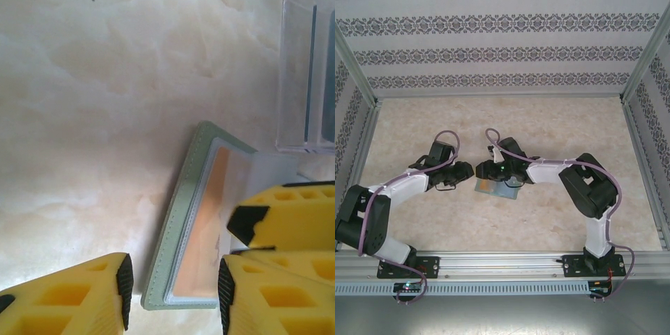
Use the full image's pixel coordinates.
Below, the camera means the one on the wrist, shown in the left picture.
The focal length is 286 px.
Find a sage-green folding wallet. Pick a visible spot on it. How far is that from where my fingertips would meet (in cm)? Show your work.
Where the fingertips would meet: pixel (175, 267), depth ≈ 9.4 cm
Sage-green folding wallet: pixel (176, 234), depth ≈ 15.6 cm
Forward = object depth - fingertip depth = 15.6 - 9.4 = 6.2 cm
Right of the fingertips ≈ 0.1 cm
Down from the fingertips ≈ 0.4 cm
Total distance = sqrt(forward^2 + right^2 + down^2) = sqrt(6.2^2 + 0.1^2 + 0.4^2) = 6.2 cm
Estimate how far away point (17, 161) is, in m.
0.113
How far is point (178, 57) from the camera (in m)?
0.150
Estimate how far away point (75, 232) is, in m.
0.130
